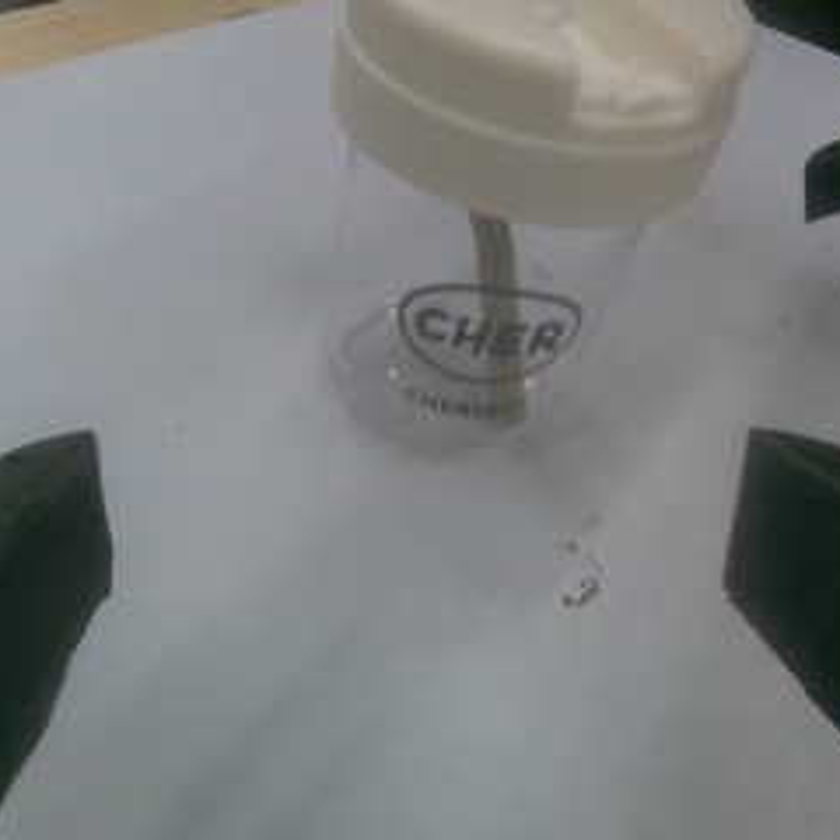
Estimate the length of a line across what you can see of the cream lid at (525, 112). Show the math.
Actual size ≈ 7.3 cm
Edge pixels: (337, 112), (729, 112)
Apparent size = 729 - 337 = 392 px
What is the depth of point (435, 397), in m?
0.20
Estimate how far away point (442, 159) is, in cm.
13.8
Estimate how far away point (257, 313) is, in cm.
24.7
